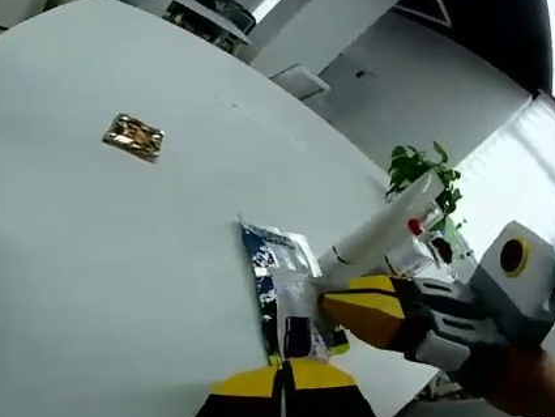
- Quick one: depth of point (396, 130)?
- about 108.9 inches
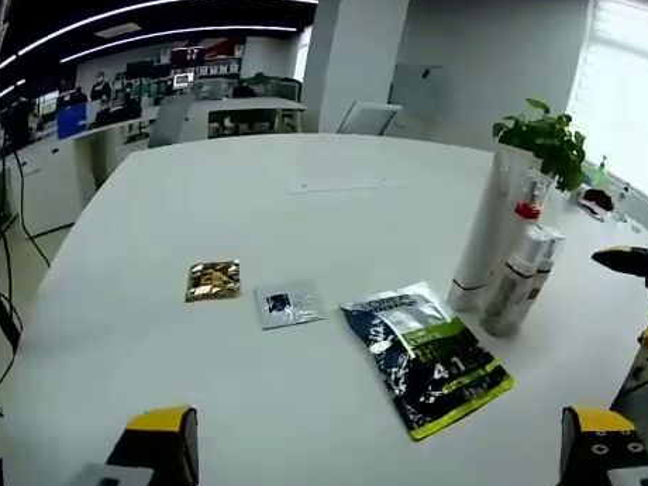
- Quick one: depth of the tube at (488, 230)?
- about 10.1 inches
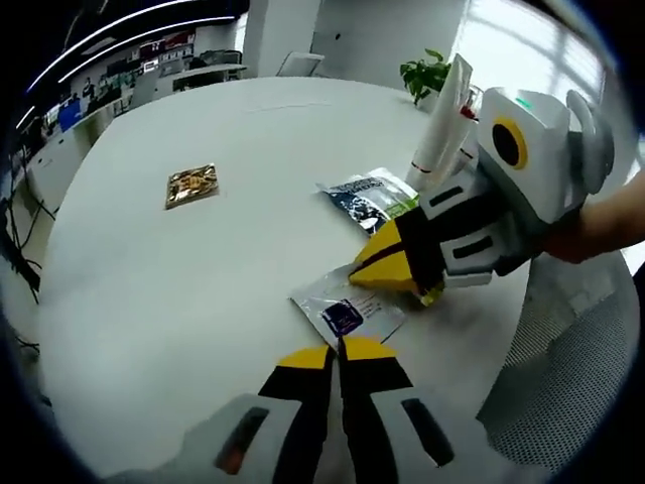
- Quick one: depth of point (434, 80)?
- about 25.2 inches
